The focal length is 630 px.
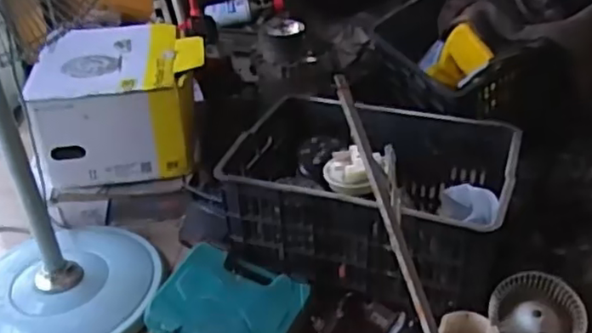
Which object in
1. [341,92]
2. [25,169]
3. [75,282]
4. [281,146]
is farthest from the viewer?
[281,146]

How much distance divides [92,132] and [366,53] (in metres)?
0.889

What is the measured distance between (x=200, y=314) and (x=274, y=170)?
39.9 centimetres

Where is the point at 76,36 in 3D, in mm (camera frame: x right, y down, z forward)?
(-514, -304, 1470)

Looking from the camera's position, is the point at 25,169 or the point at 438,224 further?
the point at 25,169

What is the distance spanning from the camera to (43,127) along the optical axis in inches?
50.20

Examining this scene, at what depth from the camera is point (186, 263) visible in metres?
1.146

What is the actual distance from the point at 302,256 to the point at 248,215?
0.404 ft

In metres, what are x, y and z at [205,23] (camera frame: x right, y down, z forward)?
(-0.225, -0.355, 1.554)

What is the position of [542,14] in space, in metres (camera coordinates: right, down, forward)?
(0.607, -0.374, 1.543)

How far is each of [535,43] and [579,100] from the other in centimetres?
25.2

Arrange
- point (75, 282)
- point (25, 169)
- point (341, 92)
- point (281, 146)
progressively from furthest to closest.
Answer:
point (281, 146)
point (75, 282)
point (25, 169)
point (341, 92)

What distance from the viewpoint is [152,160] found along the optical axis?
54.08 inches

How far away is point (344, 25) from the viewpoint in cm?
189.2

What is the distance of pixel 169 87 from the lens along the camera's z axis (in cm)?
131.6

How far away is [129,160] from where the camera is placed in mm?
1362

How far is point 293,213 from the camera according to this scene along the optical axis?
109.7 cm

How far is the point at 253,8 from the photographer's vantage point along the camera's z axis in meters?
1.751

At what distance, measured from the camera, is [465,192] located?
4.084 ft

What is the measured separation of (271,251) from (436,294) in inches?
12.16

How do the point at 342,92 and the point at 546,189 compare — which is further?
the point at 546,189

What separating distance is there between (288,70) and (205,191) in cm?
34.5
